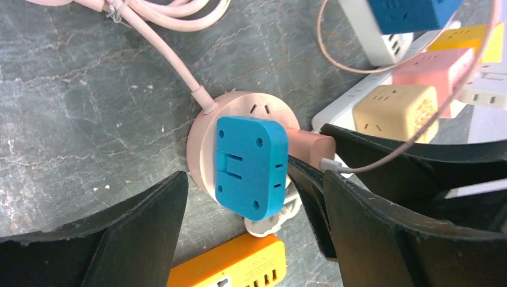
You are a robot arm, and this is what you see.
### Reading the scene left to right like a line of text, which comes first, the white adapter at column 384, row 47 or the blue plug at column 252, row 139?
the blue plug

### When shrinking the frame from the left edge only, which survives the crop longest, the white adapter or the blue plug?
the white adapter

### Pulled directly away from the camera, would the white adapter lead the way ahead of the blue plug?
yes

